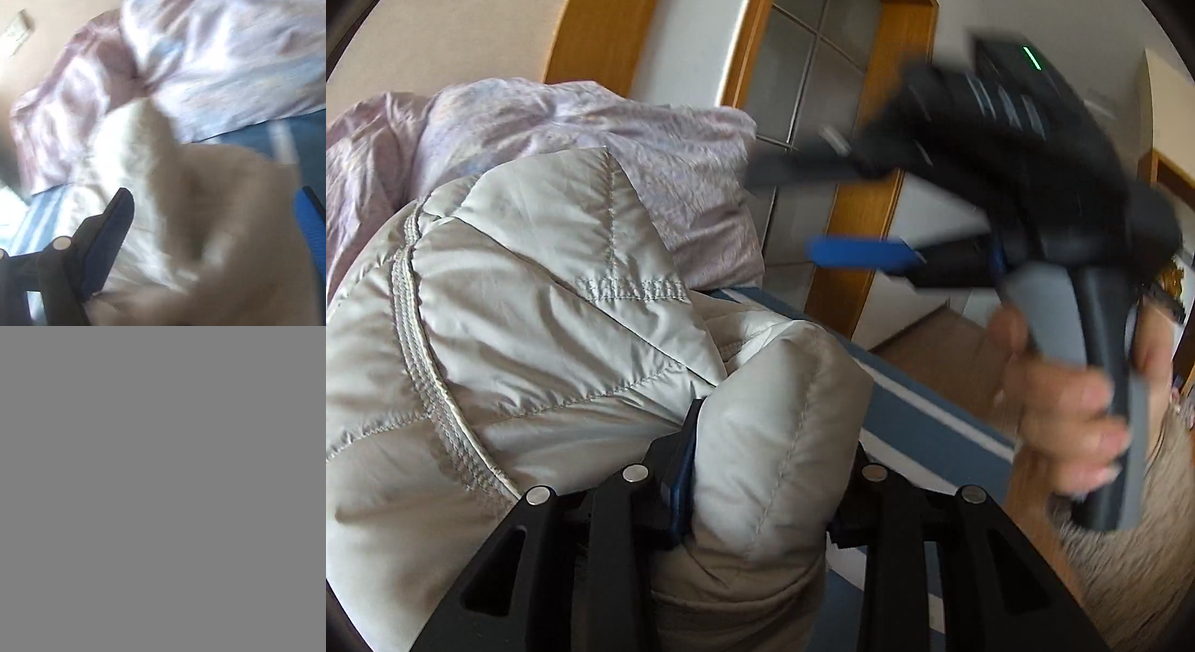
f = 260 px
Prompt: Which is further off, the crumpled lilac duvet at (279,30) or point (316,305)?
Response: The crumpled lilac duvet at (279,30).

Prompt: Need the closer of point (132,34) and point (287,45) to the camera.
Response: Point (287,45).

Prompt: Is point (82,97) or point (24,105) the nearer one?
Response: Point (82,97).

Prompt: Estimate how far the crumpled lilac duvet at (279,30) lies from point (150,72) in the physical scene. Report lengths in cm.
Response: 27.4 cm.

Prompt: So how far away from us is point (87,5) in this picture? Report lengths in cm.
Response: 54.4 cm.

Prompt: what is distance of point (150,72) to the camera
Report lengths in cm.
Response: 50.2 cm.

